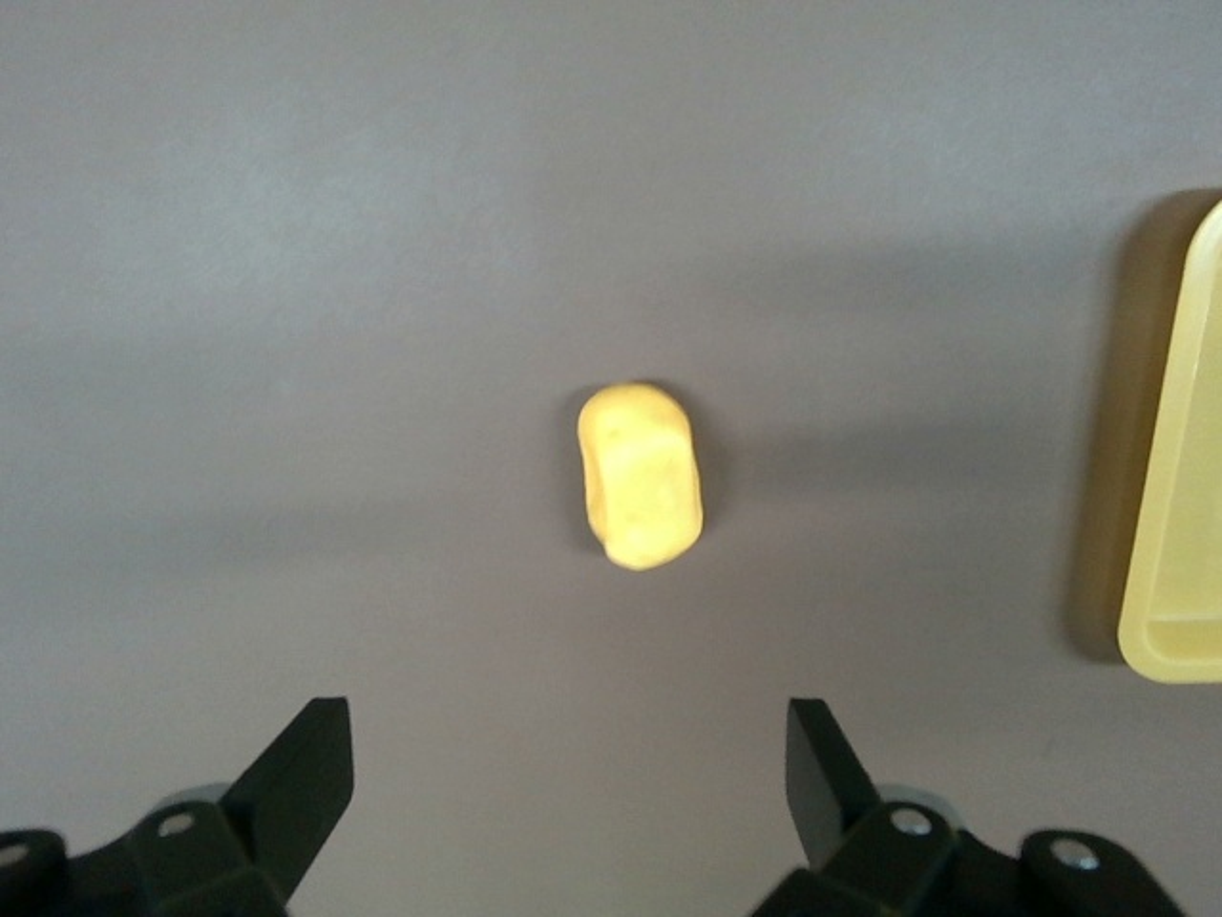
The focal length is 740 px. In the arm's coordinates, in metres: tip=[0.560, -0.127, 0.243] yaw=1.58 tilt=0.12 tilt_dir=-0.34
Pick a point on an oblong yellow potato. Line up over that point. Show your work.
Oblong yellow potato: pixel (634, 430)
Spot straight below the gripper: (612, 511)
Offset right in the picture ≈ 0.011 m
Offset up in the picture ≈ 0.039 m
Picture right, in the arm's axes = (cos(yaw), sin(yaw)) = (cos(1.58), sin(1.58)) = (-0.009, 1.000)
Picture up, in the arm's axes = (-sin(yaw), cos(yaw)) = (-1.000, -0.009)
Move = offset right × picture right + offset up × picture up = 0.011 × (-0.009, 1.000) + 0.039 × (-1.000, -0.009) = (-0.039, 0.011) m
New position = tip + move = (0.560, -0.127) + (-0.039, 0.011) = (0.521, -0.116) m
Distance to move = √((-0.039)² + 0.011²) = 0.041 m
Already lined up (within 0.02 m)? 0.041 ≥ 0.02, so no
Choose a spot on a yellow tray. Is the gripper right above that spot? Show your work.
Yellow tray: pixel (1173, 593)
Spot straight below the gripper: (612, 511)
Offset right in the picture ≈ 0.310 m
Offset up in the picture ≈ -0.065 m
Picture right, in the arm's axes = (cos(yaw), sin(yaw)) = (cos(1.58), sin(1.58)) = (-0.009, 1.000)
Picture up, in the arm's axes = (-sin(yaw), cos(yaw)) = (-1.000, -0.009)
Move = offset right × picture right + offset up × picture up = 0.310 × (-0.009, 1.000) + (-0.065) × (-1.000, -0.009) = (0.062, 0.311) m
New position = tip + move = (0.560, -0.127) + (0.062, 0.311) = (0.622, 0.184) m
Distance to move = √(0.062² + 0.311²) = 0.317 m
Lined up (within 0.02 m)? 0.317 ≥ 0.02, so no
